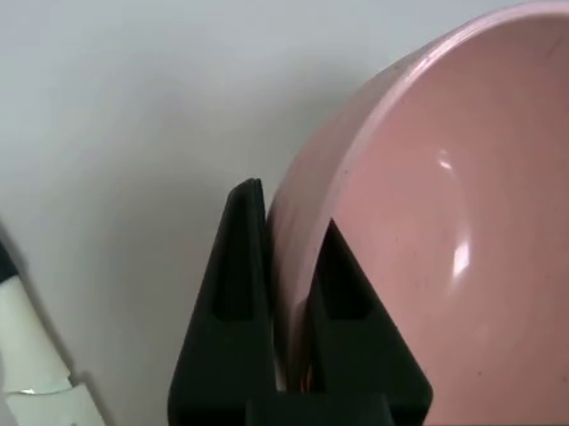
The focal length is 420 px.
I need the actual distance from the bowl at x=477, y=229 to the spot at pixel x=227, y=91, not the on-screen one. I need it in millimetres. 162 millimetres.
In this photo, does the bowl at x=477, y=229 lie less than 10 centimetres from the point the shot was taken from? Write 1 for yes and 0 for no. 0
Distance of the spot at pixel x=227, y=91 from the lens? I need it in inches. 10.0 inches.
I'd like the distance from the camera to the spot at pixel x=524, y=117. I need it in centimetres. 13.8 centimetres.
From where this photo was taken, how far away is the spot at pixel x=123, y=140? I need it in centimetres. 21.6 centimetres.
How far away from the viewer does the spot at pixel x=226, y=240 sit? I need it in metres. 0.093 metres.
